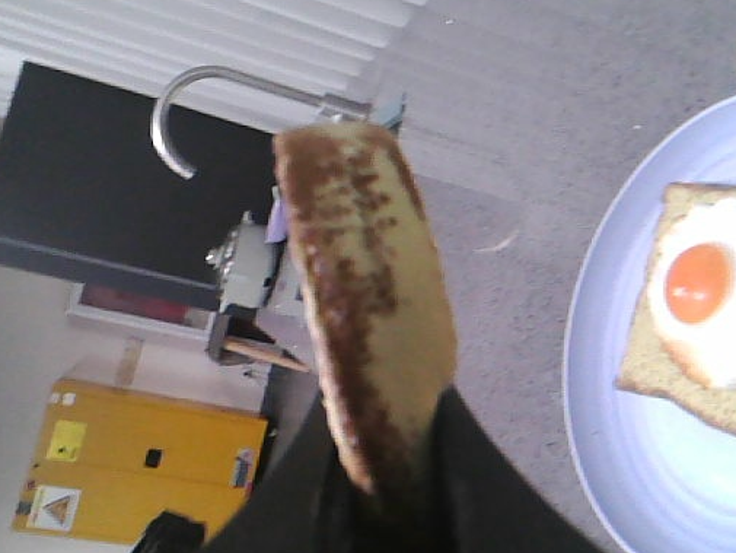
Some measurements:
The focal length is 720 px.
[request] I need the length of the bread at column 360, row 242. Use centimeters. Tell me briefly.
[reply] I make the bread at column 360, row 242 about 5.2cm.
[request] Looking at this photo, is the bread at column 360, row 242 or the plate at column 720, row 512 farther from where the picture was taken? Tell me briefly.
[reply] The plate is farther.
